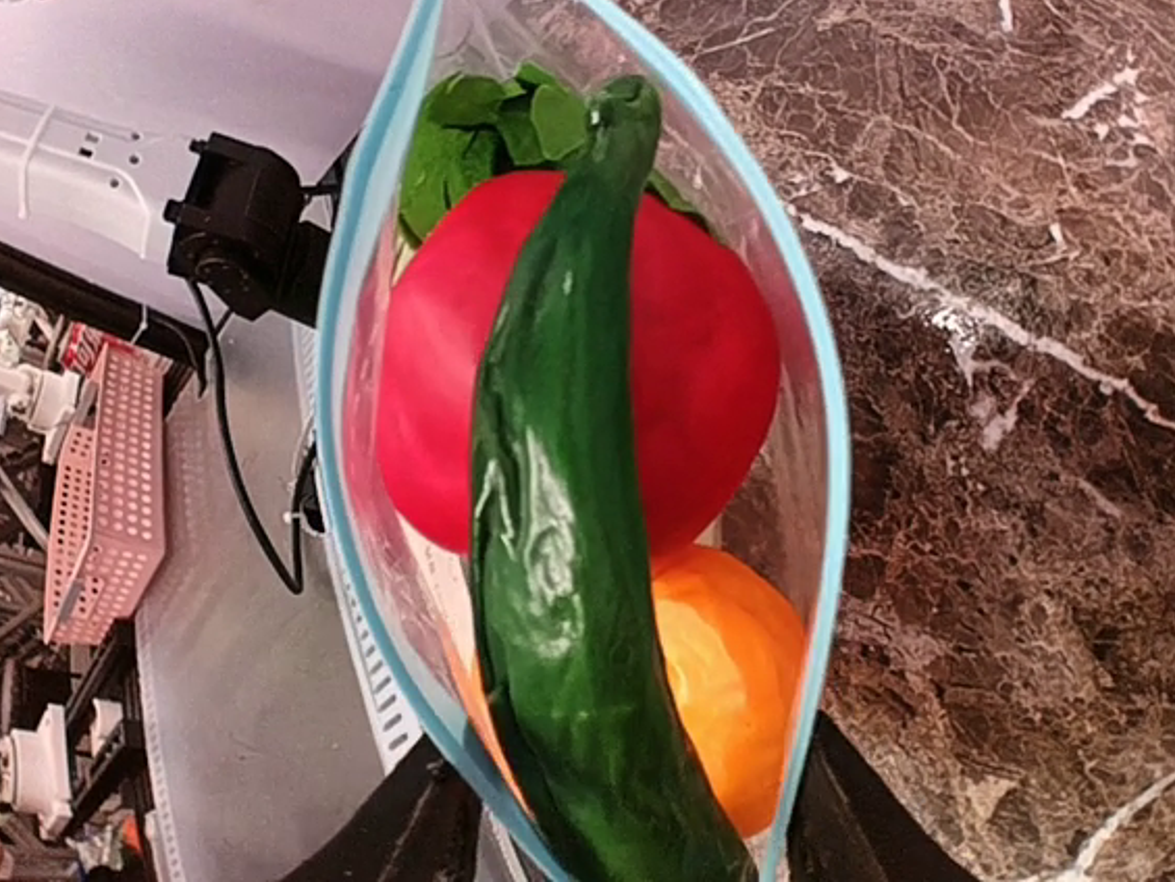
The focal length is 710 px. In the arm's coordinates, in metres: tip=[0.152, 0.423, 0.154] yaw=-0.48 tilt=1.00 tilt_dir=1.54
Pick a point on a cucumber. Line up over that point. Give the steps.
Cucumber: pixel (597, 747)
Spot straight below the gripper: (634, 745)
Offset right in the picture ≈ 0.011 m (measured parallel to the ground, though from here the point appears left of the landing spot)
Offset up in the picture ≈ 0.002 m
Picture right, in the arm's axes = (cos(yaw), sin(yaw)) = (cos(-0.48), sin(-0.48)) = (0.887, -0.462)
Picture up, in the arm's axes = (-sin(yaw), cos(yaw)) = (0.462, 0.887)
Move = offset right × picture right + offset up × picture up = 0.011 × (0.887, -0.462) + 0.002 × (0.462, 0.887) = (0.011, -0.003) m
New position = tip + move = (0.152, 0.423) + (0.011, -0.003) = (0.163, 0.420) m
Length of the move = √(0.011² + (-0.003)²) = 0.011 m
Lined up before moving (within 0.02 m)? 0.011 < 0.02, so yes
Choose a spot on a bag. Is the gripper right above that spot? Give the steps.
Bag: pixel (791, 527)
Spot straight below the gripper: (634, 745)
Offset right in the picture ≈ -0.027 m (measured parallel to the ground, though from here the point appears right of the landing spot)
Offset up in the picture ≈ 0.059 m
Picture right, in the arm's axes = (cos(yaw), sin(yaw)) = (cos(-0.48), sin(-0.48)) = (0.887, -0.462)
Picture up, in the arm's axes = (-sin(yaw), cos(yaw)) = (0.462, 0.887)
Move = offset right × picture right + offset up × picture up = -0.027 × (0.887, -0.462) + 0.059 × (0.462, 0.887) = (0.003, 0.065) m
New position = tip + move = (0.152, 0.423) + (0.003, 0.065) = (0.155, 0.488) m
Length of the move = √(0.003² + 0.065²) = 0.065 m
Lined up (within 0.02 m)? 0.065 ≥ 0.02, so no
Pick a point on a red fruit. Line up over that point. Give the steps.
Red fruit: pixel (703, 331)
Spot straight below the gripper: (634, 745)
Offset right in the picture ≈ 0.014 m
Offset up in the picture ≈ 0.062 m
Picture right, in the arm's axes = (cos(yaw), sin(yaw)) = (cos(-0.48), sin(-0.48)) = (0.887, -0.462)
Picture up, in the arm's axes = (-sin(yaw), cos(yaw)) = (0.462, 0.887)
Move = offset right × picture right + offset up × picture up = 0.014 × (0.887, -0.462) + 0.062 × (0.462, 0.887) = (0.041, 0.049) m
New position = tip + move = (0.152, 0.423) + (0.041, 0.049) = (0.193, 0.472) m
Length of the move = √(0.041² + 0.049²) = 0.064 m
Lined up before moving (within 0.02 m)? 0.064 ≥ 0.02, so no
